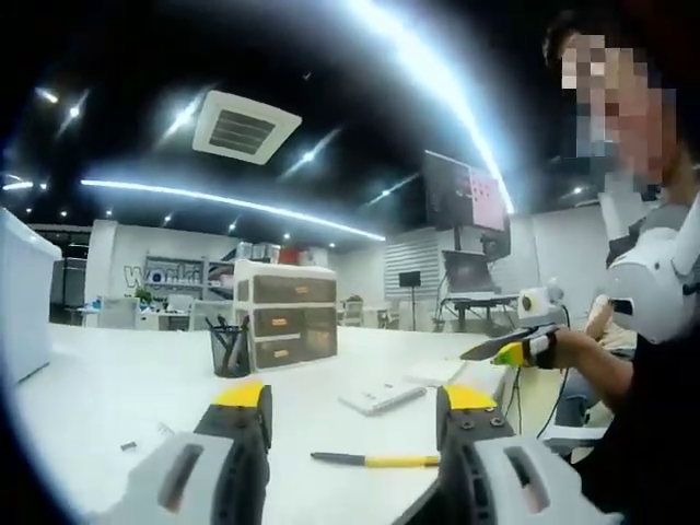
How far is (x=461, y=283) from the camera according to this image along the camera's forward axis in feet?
3.323

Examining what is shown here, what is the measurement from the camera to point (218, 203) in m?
3.689

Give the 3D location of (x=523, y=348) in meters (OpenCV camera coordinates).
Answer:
(0.212, 0.089, 0.224)

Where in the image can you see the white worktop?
[109,383]

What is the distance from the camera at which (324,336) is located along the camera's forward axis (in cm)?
55.7

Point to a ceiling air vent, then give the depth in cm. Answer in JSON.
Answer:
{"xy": [246, 127], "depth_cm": 163.9}

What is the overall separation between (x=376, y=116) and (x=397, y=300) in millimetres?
4174

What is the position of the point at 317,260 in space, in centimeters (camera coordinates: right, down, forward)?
(-100.7, -45.8, 622.6)

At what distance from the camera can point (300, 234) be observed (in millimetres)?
5635

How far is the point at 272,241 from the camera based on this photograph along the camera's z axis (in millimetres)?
5789

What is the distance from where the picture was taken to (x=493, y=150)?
2.342 meters

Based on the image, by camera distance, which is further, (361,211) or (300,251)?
(300,251)

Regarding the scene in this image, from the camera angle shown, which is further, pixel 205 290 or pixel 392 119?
pixel 205 290

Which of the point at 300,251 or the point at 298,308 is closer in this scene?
the point at 298,308

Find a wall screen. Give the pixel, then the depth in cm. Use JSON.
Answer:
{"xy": [465, 195], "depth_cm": 100.8}

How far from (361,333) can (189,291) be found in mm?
4599

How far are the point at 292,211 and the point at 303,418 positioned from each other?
169.65 inches

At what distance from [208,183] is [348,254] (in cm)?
418.7

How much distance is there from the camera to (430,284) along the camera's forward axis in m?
5.132

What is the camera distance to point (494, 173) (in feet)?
7.995
